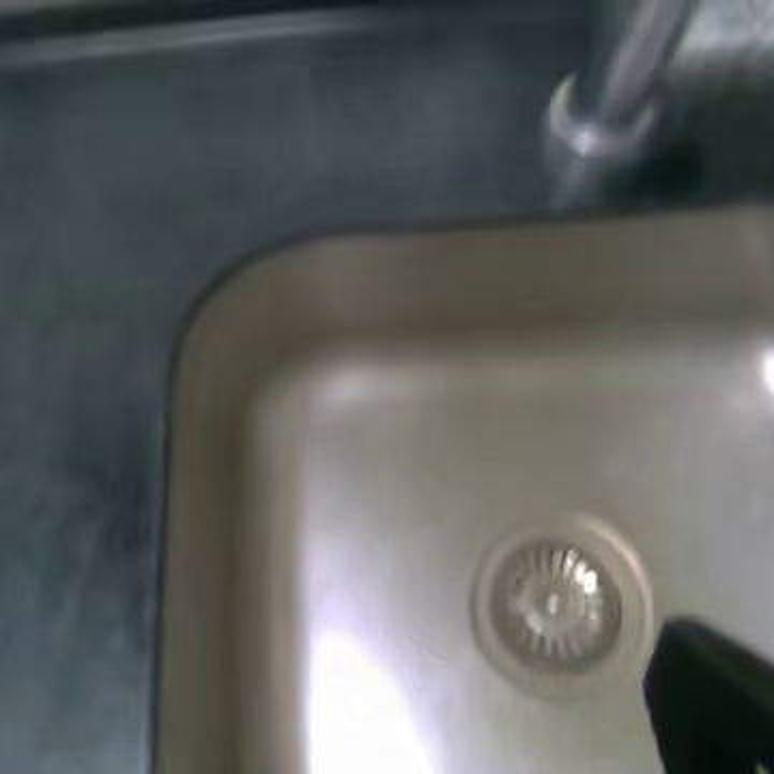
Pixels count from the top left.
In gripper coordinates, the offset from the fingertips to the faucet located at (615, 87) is 6 inches to the right, 2 inches up and 12 inches forward.
